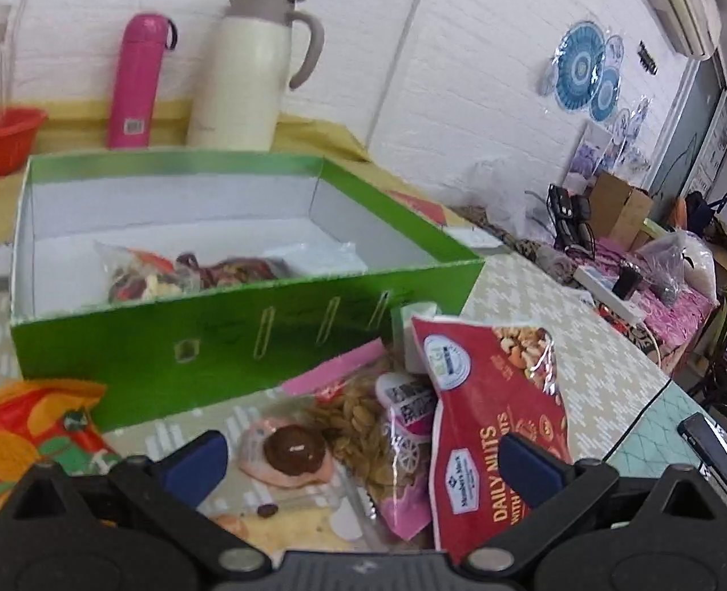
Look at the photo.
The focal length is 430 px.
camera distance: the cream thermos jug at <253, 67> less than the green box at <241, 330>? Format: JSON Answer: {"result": false}
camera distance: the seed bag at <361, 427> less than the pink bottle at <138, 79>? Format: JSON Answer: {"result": true}
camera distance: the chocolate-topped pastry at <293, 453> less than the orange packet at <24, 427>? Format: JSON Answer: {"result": false}
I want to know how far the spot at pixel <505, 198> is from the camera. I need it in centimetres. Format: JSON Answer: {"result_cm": 97.6}
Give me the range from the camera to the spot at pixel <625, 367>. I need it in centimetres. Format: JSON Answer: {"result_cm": 38.0}
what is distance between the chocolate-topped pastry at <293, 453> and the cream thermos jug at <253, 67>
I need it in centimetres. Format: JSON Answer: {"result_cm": 51.4}
